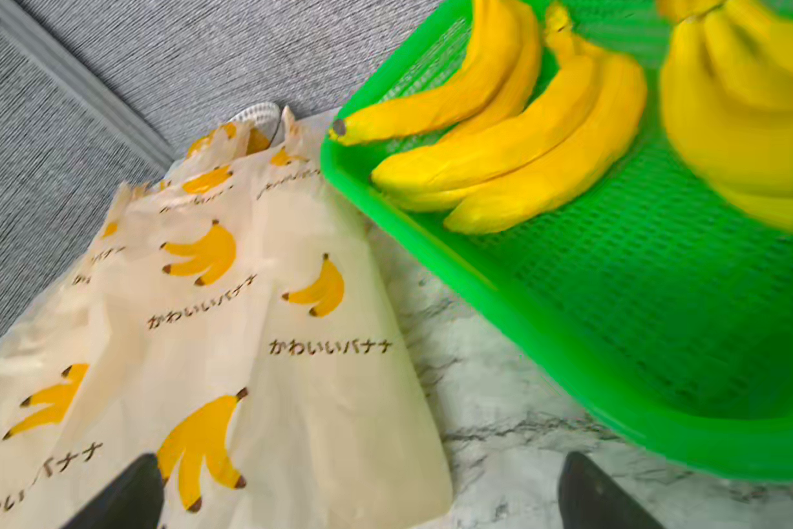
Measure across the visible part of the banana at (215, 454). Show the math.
Actual size ≈ 5.4 cm
Edges: (193, 412), (233, 488)
Apparent size = √((233 − 193)² + (488 − 412)²) = 86 px
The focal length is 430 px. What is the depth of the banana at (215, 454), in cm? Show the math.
Depth = focal length × actual size ÷ apparent size = 430 × 5.4 ÷ 86 = 27.0 cm
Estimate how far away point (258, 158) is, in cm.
47.1
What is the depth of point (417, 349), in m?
0.343
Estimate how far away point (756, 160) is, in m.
0.219
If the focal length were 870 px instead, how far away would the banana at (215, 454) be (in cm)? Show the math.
Depth = focal length × actual size ÷ apparent size = 870 × 5.4 ÷ 86 = 54.6 cm
